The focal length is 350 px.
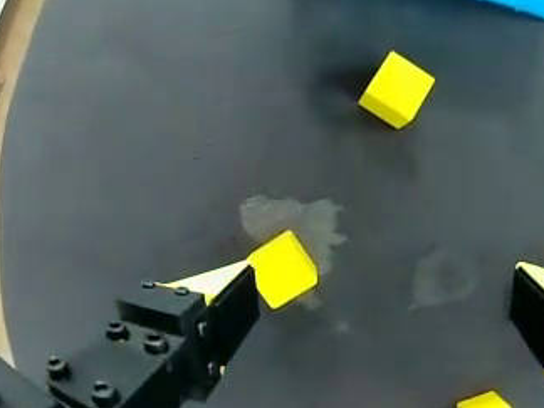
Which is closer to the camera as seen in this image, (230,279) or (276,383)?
(230,279)

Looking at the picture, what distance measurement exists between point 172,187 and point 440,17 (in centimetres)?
21.3

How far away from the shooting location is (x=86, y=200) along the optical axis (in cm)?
22.8

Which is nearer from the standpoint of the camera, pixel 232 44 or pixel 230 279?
pixel 230 279

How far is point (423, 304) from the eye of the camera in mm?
208

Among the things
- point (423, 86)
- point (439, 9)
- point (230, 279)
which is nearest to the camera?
point (230, 279)

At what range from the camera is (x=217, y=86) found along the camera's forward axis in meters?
0.21

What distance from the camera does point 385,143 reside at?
20.6 cm

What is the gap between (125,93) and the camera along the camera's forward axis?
0.728ft

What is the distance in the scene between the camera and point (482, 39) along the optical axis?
19.5cm

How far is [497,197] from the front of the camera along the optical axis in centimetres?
19.9

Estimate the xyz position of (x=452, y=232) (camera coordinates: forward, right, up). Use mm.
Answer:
(204, 113, -21)

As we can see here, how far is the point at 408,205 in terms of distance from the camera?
8.10 inches

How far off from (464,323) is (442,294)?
0.03 metres

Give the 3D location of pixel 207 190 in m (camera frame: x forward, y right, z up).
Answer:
(0.218, -0.040, 0.007)

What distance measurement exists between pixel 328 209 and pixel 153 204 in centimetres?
11.2

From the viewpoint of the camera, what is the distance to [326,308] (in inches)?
8.43

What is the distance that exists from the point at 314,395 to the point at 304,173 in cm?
15.0

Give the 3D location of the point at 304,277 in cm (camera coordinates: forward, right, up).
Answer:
(18.5, 1.6, -3.9)

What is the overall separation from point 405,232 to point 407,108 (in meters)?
0.08

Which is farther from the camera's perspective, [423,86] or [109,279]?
[109,279]

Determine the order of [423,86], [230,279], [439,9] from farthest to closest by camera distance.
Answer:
[439,9]
[423,86]
[230,279]

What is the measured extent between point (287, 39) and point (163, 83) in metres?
0.09
